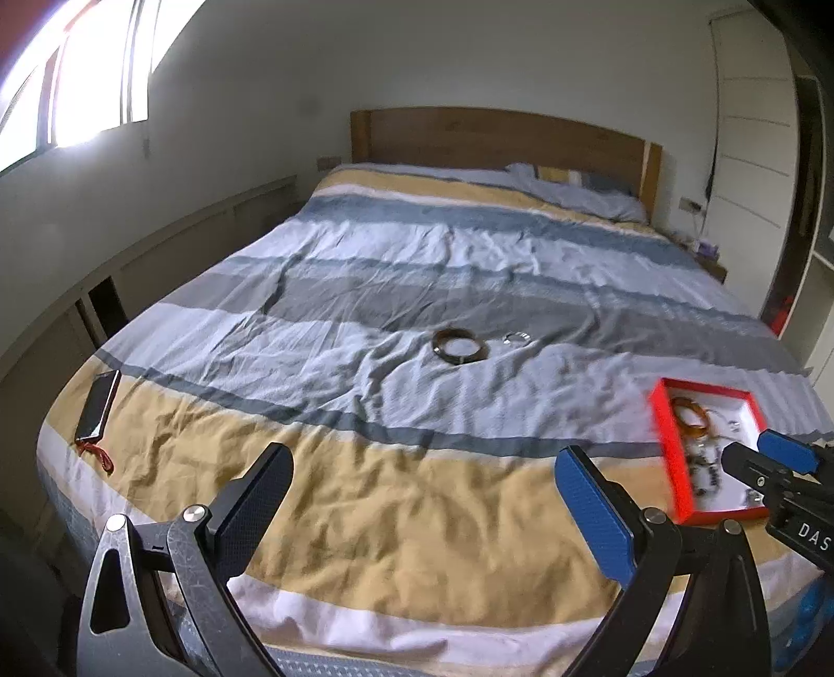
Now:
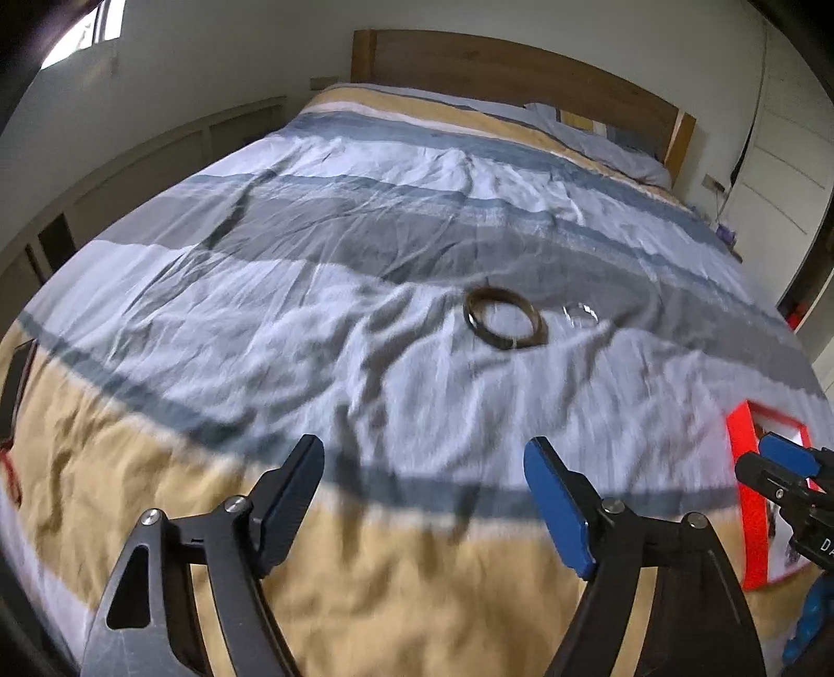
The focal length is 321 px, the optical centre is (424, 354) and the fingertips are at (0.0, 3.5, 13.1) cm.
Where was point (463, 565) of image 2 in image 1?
[421, 470]
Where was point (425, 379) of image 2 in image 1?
[405, 381]
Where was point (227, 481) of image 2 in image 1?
[291, 436]
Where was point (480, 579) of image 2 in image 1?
[431, 477]
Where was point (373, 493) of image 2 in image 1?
[374, 437]
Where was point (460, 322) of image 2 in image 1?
[429, 350]
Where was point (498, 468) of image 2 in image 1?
[446, 423]
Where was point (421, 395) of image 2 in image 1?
[403, 389]
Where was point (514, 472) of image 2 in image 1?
[456, 426]
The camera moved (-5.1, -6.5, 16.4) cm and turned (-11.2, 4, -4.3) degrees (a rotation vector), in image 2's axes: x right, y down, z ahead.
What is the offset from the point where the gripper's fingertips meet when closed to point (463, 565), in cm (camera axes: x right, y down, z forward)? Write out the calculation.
In image 1: (421, 470)
Lens distortion: too large to triangulate
Depth by eye ≈ 14.8 cm
Right of the camera ≈ 2.1 cm
Down from the camera ≈ 11.6 cm
From the fingertips = (right, down, depth) - fingertips = (2.1, 11.6, 14.8) - (0.0, 3.5, 13.1) = (2.1, 8.1, 1.7) cm
Between the fingers? no
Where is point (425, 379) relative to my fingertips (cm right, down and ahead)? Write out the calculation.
In image 1: (405, 381)
Lens distortion: small
Without the rotation = (405, 381) rotated by (11.2, -4, 4.3) degrees = (383, 316)
Parallax in y = 316 - 379 = -63 px
Pixels from centre = 316 - 354 = -38 px
Depth = (focal length × move down - pixels from centre × move ahead) / parallax = (321 × (-6.5) - (-38) × 16.4) / (-63) = (-2086.5 - (-623.2)) / (-63) = -1463.3 / (-63) = 23.2 cm
Right of the camera = (x - centre x) × depth / focal length = (425 - 424) × 23.2 / 321 = 0.1 cm
Down from the camera = (y - centre y) × depth / focal length = (379 - 354) × 23.2 / 321 = 1.8 cm
From the fingertips = (right, down, depth) - fingertips = (0.1, 1.8, 23.2) - (0.0, 3.5, 13.1) = (0.1, -1.7, 10.1) cm
Between the fingers? no
